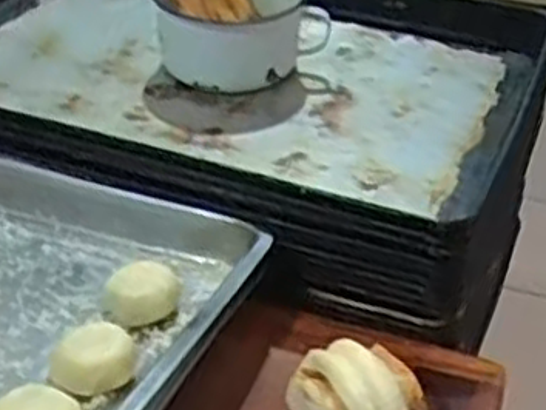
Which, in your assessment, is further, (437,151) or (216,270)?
(437,151)

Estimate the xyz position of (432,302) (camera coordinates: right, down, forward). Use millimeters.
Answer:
(126, 77, 779)

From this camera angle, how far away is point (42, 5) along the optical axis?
1.11 m

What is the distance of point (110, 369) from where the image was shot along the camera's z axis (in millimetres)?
647

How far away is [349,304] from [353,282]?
0.02 meters

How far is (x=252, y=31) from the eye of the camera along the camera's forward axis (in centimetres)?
93.3

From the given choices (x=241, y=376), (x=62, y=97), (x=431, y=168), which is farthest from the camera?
(x=62, y=97)

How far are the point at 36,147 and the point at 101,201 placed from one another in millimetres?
74

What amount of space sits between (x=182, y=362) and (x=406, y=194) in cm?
28.2

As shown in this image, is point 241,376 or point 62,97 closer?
point 241,376

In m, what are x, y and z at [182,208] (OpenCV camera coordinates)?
(-0.073, 0.003, 0.799)

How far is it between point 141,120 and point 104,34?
16.4 centimetres

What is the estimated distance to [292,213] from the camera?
0.77 metres

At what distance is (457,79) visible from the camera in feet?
3.21

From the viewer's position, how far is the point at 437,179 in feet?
2.75

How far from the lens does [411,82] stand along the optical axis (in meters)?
0.97

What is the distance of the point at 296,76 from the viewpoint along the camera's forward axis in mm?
983

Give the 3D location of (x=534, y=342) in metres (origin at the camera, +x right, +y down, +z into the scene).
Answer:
(0.462, 0.243, 1.743)

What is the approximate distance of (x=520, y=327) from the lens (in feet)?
5.83

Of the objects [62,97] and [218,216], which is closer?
[218,216]

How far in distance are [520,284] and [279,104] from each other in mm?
1076

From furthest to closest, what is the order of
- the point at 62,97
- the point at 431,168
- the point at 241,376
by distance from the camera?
the point at 62,97 > the point at 431,168 > the point at 241,376

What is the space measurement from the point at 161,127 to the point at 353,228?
0.802ft
